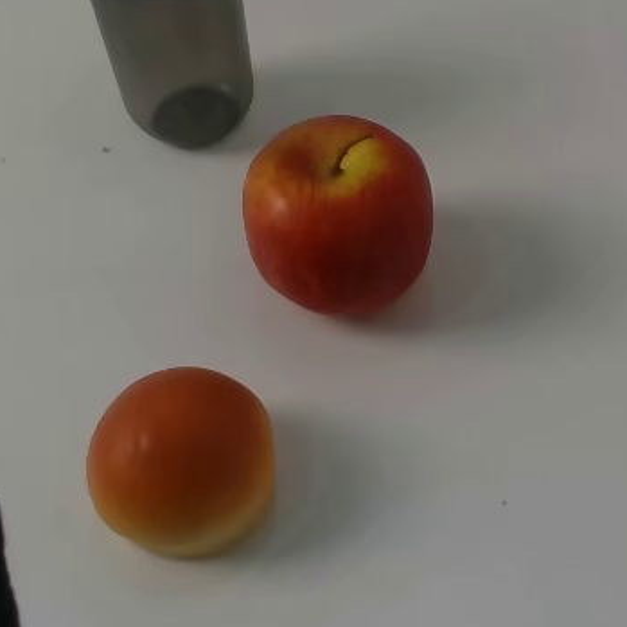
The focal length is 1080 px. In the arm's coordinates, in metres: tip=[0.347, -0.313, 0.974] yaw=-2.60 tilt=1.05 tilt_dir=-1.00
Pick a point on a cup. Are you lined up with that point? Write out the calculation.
Cup: pixel (169, 18)
Going straight down, the gripper lands: below the picture
Offset right in the picture ≈ -0.109 m
Offset up in the picture ≈ 0.311 m
Picture right, in the arm's axes = (cos(yaw), sin(yaw)) = (cos(-2.60), sin(-2.60)) = (-0.857, -0.516)
Picture up, in the arm's axes = (-sin(yaw), cos(yaw)) = (0.516, -0.857)
Move = offset right · picture right + offset up · picture up = -0.109 · (-0.857, -0.516) + 0.311 · (0.516, -0.857) = (0.254, -0.210) m
Goal = tip + move = (0.347, -0.313) + (0.254, -0.210) = (0.601, -0.523) m
Length of the move = √(0.254² + (-0.210)²) = 0.330 m
Lined up (within 0.02 m)? 0.330 ≥ 0.02, so no
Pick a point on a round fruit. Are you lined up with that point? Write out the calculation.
Round fruit: pixel (180, 459)
Going straight down, the gripper lands: below the picture
Offset right in the picture ≈ -0.086 m
Offset up in the picture ≈ 0.115 m
Picture right, in the arm's axes = (cos(yaw), sin(yaw)) = (cos(-2.60), sin(-2.60)) = (-0.857, -0.516)
Picture up, in the arm's axes = (-sin(yaw), cos(yaw)) = (0.516, -0.857)
Move = offset right · picture right + offset up · picture up = -0.086 · (-0.857, -0.516) + 0.115 · (0.516, -0.857) = (0.133, -0.054) m
Goal = tip + move = (0.347, -0.313) + (0.133, -0.054) = (0.480, -0.367) m
Length of the move = √(0.133² + (-0.054)²) = 0.144 m
Lined up (within 0.02 m)? 0.144 ≥ 0.02, so no
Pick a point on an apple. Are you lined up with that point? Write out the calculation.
Apple: pixel (336, 214)
Going straight down, the gripper lands: below the picture
Offset right in the picture ≈ -0.036 m
Offset up in the picture ≈ 0.208 m
Picture right, in the arm's axes = (cos(yaw), sin(yaw)) = (cos(-2.60), sin(-2.60)) = (-0.857, -0.516)
Picture up, in the arm's axes = (-sin(yaw), cos(yaw)) = (0.516, -0.857)
Move = offset right · picture right + offset up · picture up = -0.036 · (-0.857, -0.516) + 0.208 · (0.516, -0.857) = (0.138, -0.160) m
Goal = tip + move = (0.347, -0.313) + (0.138, -0.160) = (0.485, -0.473) m
Length of the move = √(0.138² + (-0.160)²) = 0.211 m
Lined up (within 0.02 m)? 0.211 ≥ 0.02, so no
